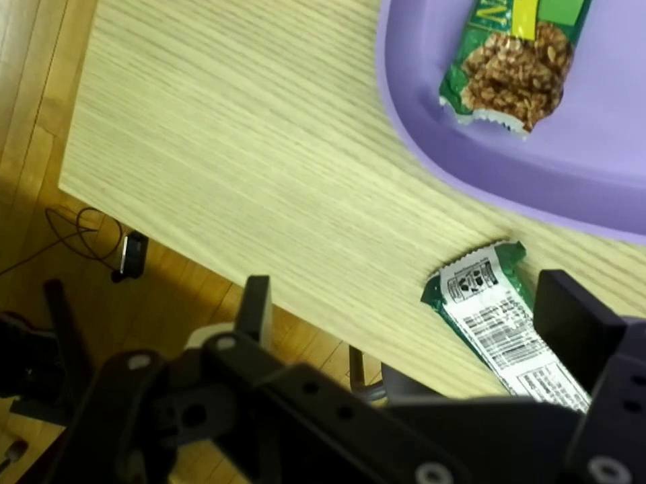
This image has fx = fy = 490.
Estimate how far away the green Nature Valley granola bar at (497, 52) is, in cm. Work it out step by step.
Real size ≈ 3.9 cm
Edges: (460, 41), (567, 73)
Apparent size = √((567 − 460)² + (73 − 41)²) = 112 px
Depth = focal length × real size / apparent size = 490 × 3.9 / 112 = 17.1 cm
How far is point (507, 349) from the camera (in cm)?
23.0
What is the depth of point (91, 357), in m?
1.396
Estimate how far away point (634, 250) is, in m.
0.222
